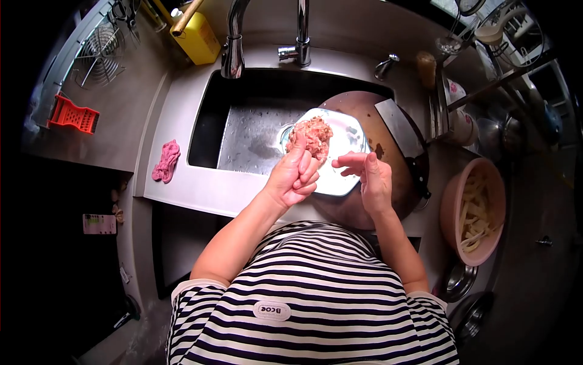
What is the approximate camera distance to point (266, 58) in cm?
50.0

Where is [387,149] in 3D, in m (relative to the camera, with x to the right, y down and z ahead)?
(0.224, -0.108, 0.449)

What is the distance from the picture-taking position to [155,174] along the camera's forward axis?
1.510ft

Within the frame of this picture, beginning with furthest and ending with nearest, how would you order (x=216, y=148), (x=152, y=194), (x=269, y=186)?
(x=216, y=148), (x=152, y=194), (x=269, y=186)

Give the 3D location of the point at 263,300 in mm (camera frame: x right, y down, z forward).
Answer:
(-43, 123, 180)

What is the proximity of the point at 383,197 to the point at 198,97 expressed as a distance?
1.980 ft

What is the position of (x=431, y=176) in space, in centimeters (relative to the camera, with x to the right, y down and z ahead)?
(41.0, -4.3, 48.7)

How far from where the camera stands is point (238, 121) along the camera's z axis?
70.2 centimetres

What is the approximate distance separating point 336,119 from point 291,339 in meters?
0.439

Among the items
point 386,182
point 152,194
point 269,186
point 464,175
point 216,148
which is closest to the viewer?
point 386,182

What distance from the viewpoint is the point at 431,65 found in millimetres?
345

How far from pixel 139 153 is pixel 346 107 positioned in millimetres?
663

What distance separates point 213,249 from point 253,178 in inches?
9.75

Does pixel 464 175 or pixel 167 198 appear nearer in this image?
pixel 464 175

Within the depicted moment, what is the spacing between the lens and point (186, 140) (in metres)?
0.485

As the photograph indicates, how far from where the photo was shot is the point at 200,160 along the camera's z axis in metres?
0.680

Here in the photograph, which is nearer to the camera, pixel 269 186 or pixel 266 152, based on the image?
pixel 269 186

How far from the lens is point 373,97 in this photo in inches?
18.00

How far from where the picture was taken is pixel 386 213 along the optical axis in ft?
0.894

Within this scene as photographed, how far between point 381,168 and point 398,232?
0.386ft

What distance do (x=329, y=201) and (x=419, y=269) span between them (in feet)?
0.857

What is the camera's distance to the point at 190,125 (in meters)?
0.488
